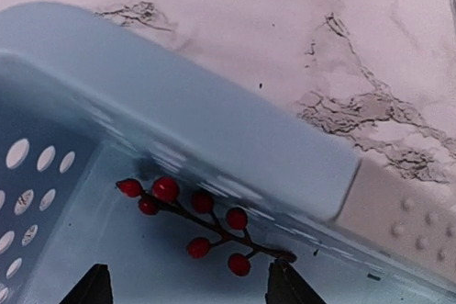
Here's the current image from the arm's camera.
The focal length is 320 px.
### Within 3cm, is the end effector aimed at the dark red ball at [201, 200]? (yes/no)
yes

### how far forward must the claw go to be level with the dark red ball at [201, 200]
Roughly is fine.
The dark red ball at [201, 200] is 3cm ahead.

